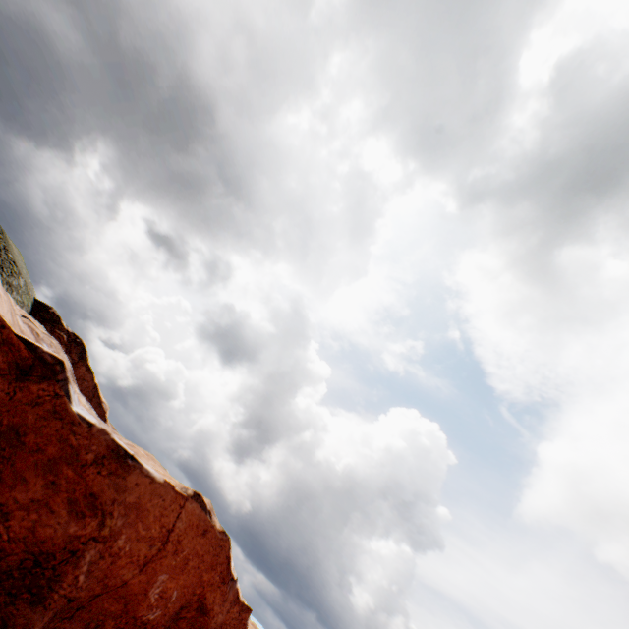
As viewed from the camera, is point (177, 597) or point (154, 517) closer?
point (154, 517)

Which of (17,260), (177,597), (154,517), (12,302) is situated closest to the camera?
(154,517)

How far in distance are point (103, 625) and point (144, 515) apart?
489 centimetres

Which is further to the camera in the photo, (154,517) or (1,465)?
(154,517)

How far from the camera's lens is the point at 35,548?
11109mm

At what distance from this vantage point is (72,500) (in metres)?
11.6

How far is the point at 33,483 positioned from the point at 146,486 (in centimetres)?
371

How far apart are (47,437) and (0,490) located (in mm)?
2075

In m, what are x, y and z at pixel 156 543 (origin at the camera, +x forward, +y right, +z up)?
(13.73, -6.89, -9.98)

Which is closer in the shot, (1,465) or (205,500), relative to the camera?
(1,465)

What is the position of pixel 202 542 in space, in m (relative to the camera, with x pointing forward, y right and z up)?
(15.83, -5.61, -11.45)

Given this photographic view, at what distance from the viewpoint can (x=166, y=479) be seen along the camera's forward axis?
48.1 ft

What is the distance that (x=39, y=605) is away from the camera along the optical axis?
11.3m

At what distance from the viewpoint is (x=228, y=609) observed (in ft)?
63.1

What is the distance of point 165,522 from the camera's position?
1395cm

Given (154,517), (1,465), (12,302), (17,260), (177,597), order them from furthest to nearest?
(17,260) > (12,302) > (177,597) > (154,517) > (1,465)

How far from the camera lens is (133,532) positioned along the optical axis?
1288 cm

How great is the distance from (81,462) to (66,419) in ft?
5.58

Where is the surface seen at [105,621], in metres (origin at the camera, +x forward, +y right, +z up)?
(13.12, -8.72, -12.82)

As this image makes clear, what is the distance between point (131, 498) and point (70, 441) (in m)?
3.26

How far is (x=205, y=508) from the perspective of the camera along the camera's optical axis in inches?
639

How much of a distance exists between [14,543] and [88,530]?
2.16 m

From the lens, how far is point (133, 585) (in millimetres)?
13367
